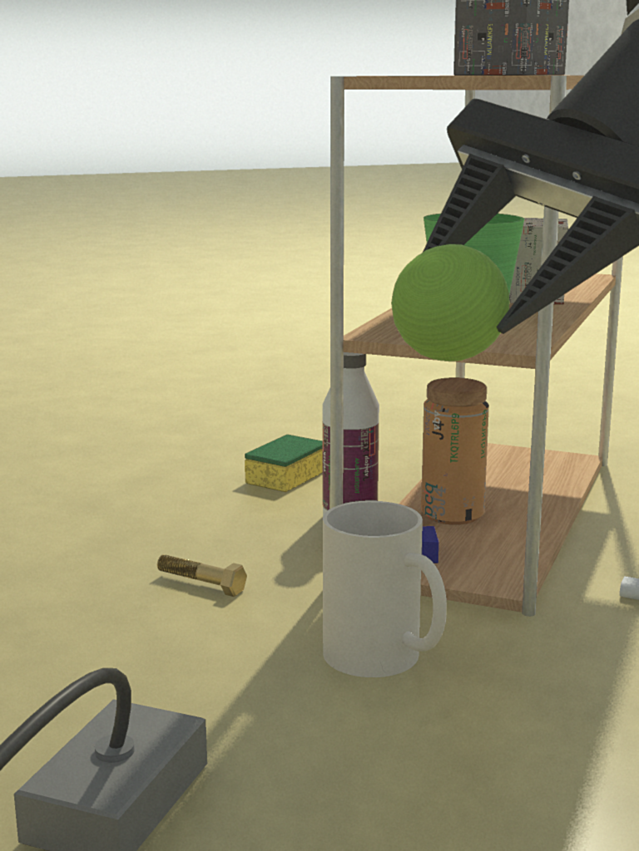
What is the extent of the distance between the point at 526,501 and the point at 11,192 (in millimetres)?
3710

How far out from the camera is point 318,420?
1516 millimetres

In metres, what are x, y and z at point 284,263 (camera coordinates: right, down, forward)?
(-0.086, -0.395, 2.782)

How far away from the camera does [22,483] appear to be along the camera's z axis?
1284 mm

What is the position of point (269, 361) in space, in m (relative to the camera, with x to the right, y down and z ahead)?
(-0.079, -0.103, 1.829)

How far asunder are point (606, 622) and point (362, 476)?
0.957 ft

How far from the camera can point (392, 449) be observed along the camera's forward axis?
139.7 cm

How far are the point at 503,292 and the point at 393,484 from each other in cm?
71.6

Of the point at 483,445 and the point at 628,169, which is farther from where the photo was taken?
the point at 483,445

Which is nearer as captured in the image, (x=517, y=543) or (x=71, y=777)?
(x=71, y=777)

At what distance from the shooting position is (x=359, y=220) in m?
3.586

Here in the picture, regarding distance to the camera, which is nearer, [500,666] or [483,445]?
[500,666]

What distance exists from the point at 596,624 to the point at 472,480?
216mm

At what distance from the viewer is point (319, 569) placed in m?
1.058

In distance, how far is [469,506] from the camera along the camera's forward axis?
1.125 m

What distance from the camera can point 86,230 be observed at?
3.370 metres

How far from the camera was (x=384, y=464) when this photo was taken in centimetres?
134.1
